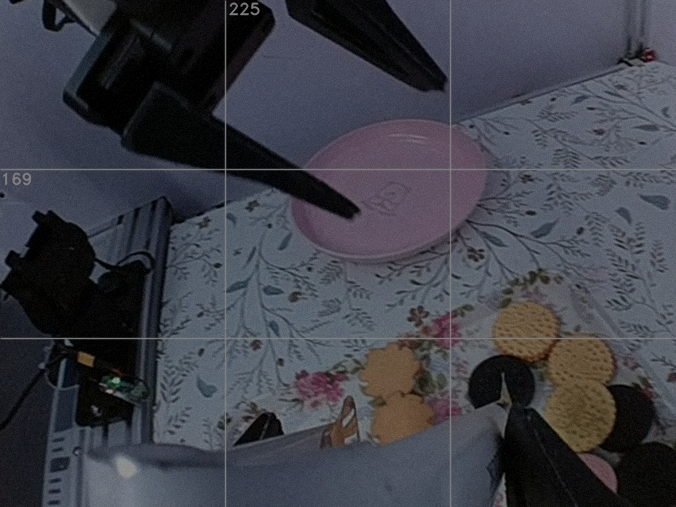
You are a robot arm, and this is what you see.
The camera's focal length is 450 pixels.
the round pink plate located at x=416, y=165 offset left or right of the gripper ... 2.8 cm right
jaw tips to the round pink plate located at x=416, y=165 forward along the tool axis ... 38.7 cm
